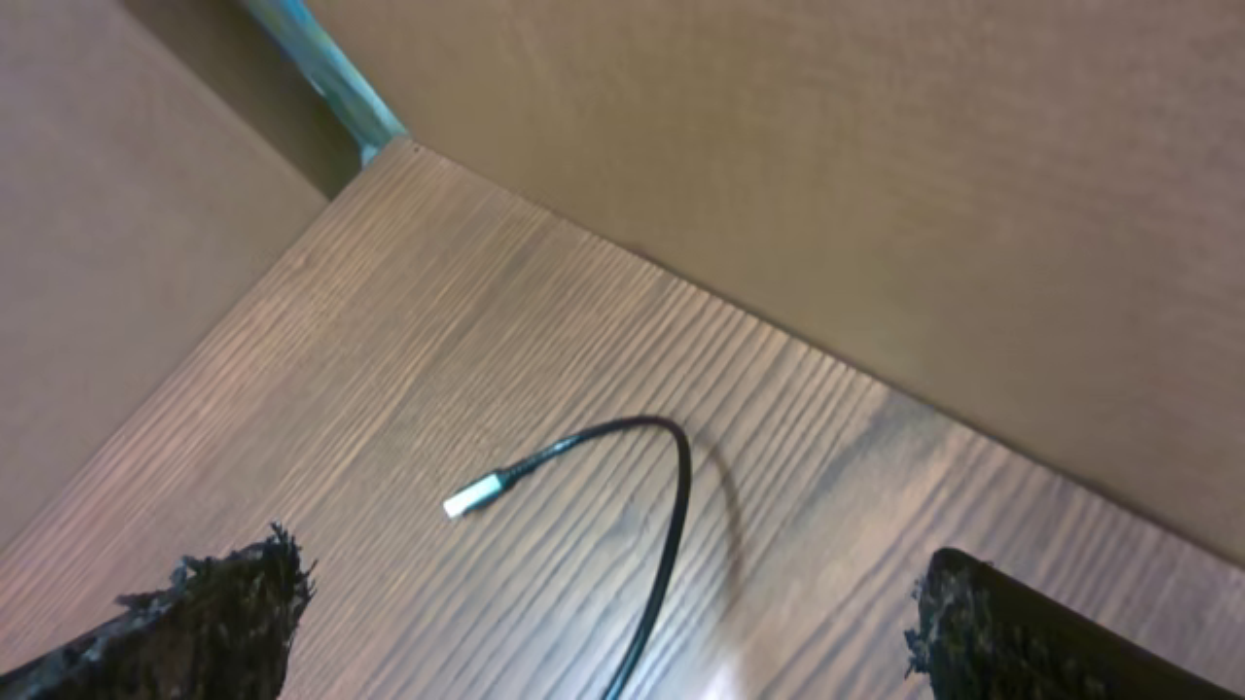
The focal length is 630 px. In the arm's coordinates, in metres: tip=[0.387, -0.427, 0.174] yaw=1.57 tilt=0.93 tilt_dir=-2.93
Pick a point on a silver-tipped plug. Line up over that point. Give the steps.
Silver-tipped plug: pixel (477, 494)
Spot straight below the gripper: (743, 632)
Offset right in the picture ≈ -0.122 m
Offset up in the picture ≈ 0.062 m
Picture right, in the arm's axes = (cos(yaw), sin(yaw)) = (cos(1.57), sin(1.57)) = (0.001, 1.000)
Picture up, in the arm's axes = (-sin(yaw), cos(yaw)) = (-1.000, 0.001)
Move = offset right * picture right + offset up * picture up = -0.122 * (0.001, 1.000) + 0.062 * (-1.000, 0.001) = (-0.062, -0.122) m
Goal = tip + move = (0.387, -0.427) + (-0.062, -0.122) = (0.325, -0.549) m
Length of the move = sqrt((-0.062)^2 + (-0.122)^2) = 0.137 m
Lined up already (within 0.02 m)? 0.137 >= 0.02, so no
